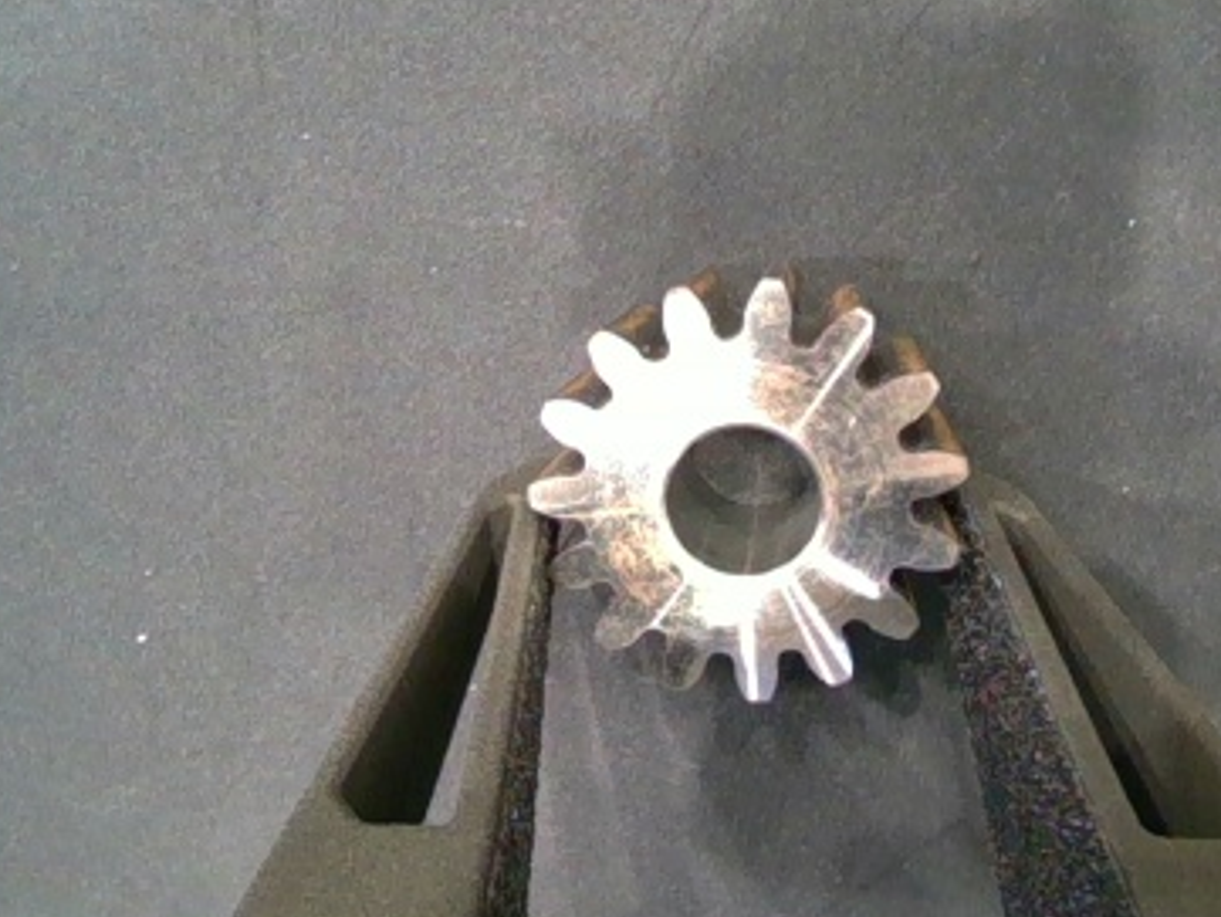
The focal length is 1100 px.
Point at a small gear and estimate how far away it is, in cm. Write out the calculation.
Location: (715, 580)
Edge pixels: (720, 656), (783, 282)
Apparent span = sqrt((783 - 720)^2 + (656 - 282)^2) = 379 px
Physical span: about 3.9 cm
Depth = focal length * physical span / apparent span = 1100 * 3.9 / 379 = 11.3 cm
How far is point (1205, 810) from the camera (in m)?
0.081
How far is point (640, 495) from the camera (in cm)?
11.3
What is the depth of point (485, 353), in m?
0.131
